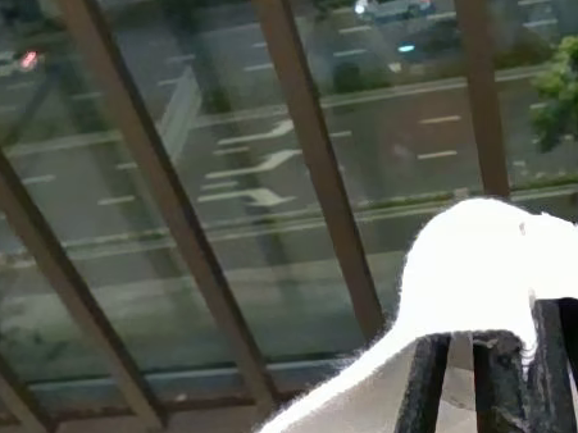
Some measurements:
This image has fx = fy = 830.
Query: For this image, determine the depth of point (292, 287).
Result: Around 78.3 centimetres
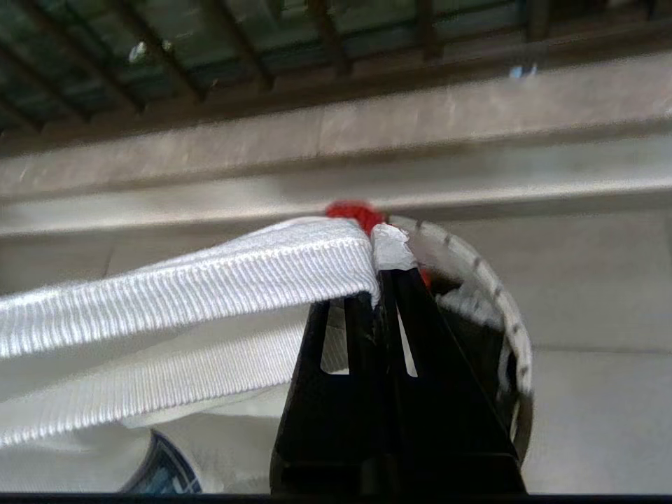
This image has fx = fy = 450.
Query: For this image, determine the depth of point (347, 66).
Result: Around 64.0 centimetres
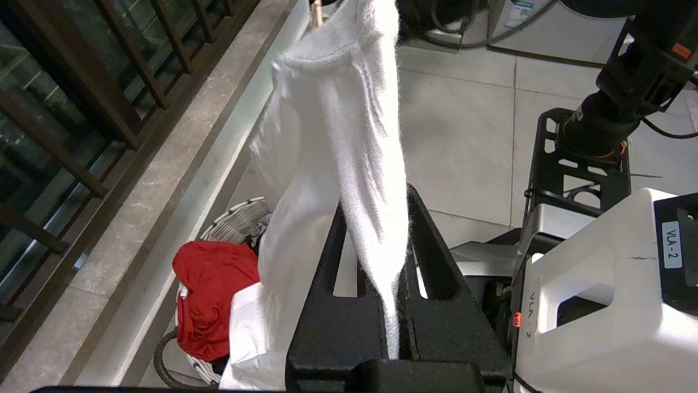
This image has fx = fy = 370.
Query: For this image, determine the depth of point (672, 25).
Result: Around 42.2 centimetres
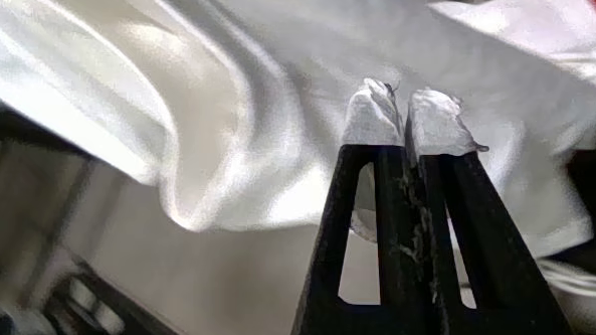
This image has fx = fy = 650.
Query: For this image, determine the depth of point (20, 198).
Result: Around 169.1 centimetres
